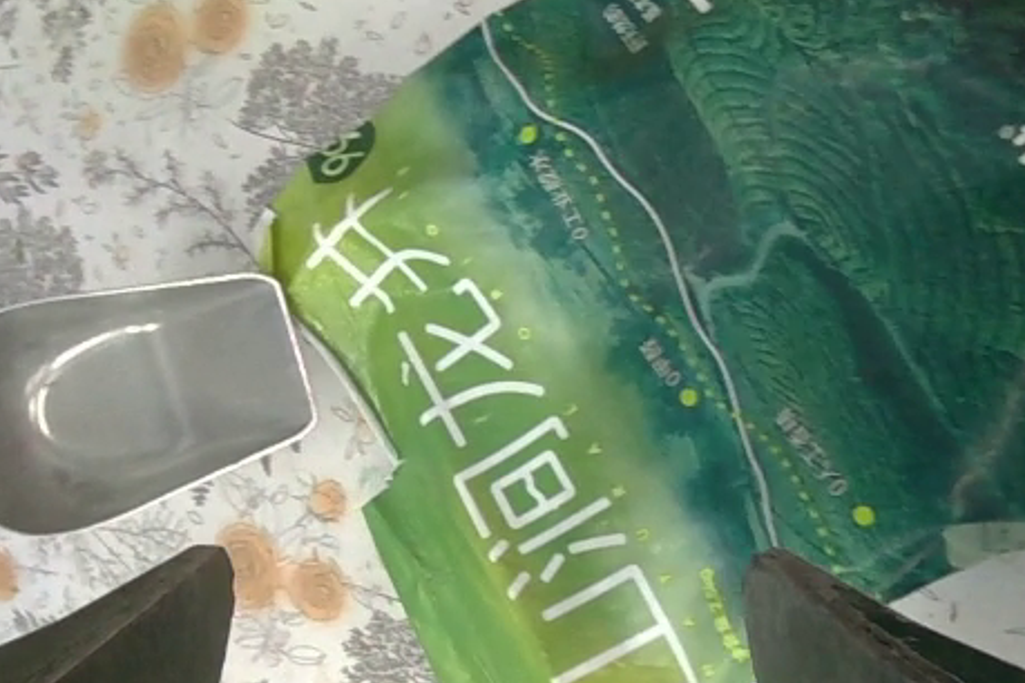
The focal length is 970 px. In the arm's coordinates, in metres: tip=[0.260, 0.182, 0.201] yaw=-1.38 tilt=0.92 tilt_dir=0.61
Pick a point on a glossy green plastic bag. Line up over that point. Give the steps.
Glossy green plastic bag: at (787, 331)
Spot straight below the gripper: (710, 494)
Gap right in the picture ≈ 0.021 m
Gap up in the picture ≈ 0.043 m
Picture right, in the arm's axes = (cos(yaw), sin(yaw)) = (cos(-1.38), sin(-1.38)) = (0.190, -0.982)
Picture up, in the arm's axes = (-sin(yaw), cos(yaw)) = (0.982, 0.190)
Move = gap right · picture right + gap up · picture up = 0.021 · (0.190, -0.982) + 0.043 · (0.982, 0.190) = (0.046, -0.012) m
Goal = tip + move = (0.260, 0.182) + (0.046, -0.012) = (0.306, 0.170) m
Distance to move = √(0.046² + (-0.012)²) = 0.048 m
Lined up to begin with (within 0.02 m)? 0.048 ≥ 0.02, so no
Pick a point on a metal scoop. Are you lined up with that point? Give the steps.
Metal scoop: at (121, 402)
Spot straight below the gripper: (710, 494)
Gap right in the picture ≈ -0.221 m
Gap up in the picture ≈ 0.025 m
Picture right, in the arm's axes = (cos(yaw), sin(yaw)) = (cos(-1.38), sin(-1.38)) = (0.190, -0.982)
Picture up, in the arm's axes = (-sin(yaw), cos(yaw)) = (0.982, 0.190)
Move = gap right · picture right + gap up · picture up = -0.221 · (0.190, -0.982) + 0.025 · (0.982, 0.190) = (-0.017, 0.222) m
Goal = tip + move = (0.260, 0.182) + (-0.017, 0.222) = (0.243, 0.404) m
Distance to move = √((-0.017)² + 0.222²) = 0.223 m
Lined up (within 0.02 m)? 0.223 ≥ 0.02, so no
